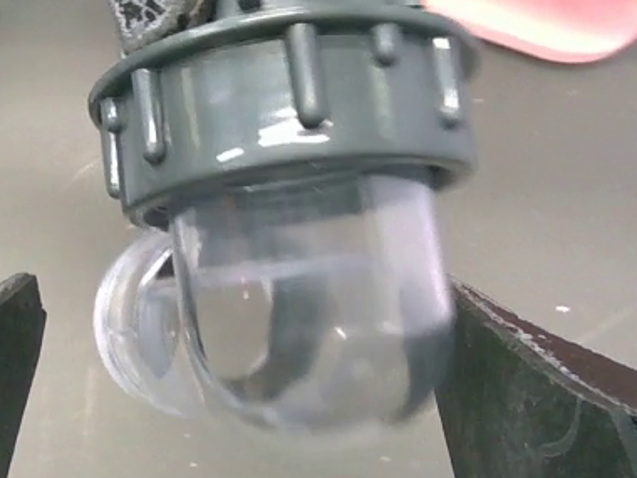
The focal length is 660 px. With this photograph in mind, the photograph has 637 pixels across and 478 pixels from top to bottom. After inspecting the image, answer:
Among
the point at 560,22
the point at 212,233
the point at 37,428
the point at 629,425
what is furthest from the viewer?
the point at 560,22

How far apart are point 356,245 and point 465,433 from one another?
49 mm

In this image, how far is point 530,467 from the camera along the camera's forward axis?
3.94 inches

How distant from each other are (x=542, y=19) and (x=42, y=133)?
0.396 m

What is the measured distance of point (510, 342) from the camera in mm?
108

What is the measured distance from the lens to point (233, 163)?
3.51 inches

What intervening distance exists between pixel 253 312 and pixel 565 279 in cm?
44.2

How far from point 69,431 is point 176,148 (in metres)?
0.342

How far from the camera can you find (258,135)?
89mm

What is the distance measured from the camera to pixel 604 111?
55.7 cm

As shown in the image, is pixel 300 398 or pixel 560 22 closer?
pixel 300 398

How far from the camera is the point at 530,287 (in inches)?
19.33

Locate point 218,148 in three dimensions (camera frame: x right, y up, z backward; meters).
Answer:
(-0.014, 0.013, -0.090)

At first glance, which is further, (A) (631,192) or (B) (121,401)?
(A) (631,192)

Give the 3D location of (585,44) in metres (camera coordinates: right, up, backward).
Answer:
(0.213, 0.156, -0.539)

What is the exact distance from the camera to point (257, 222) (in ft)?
0.325

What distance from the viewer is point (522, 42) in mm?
531
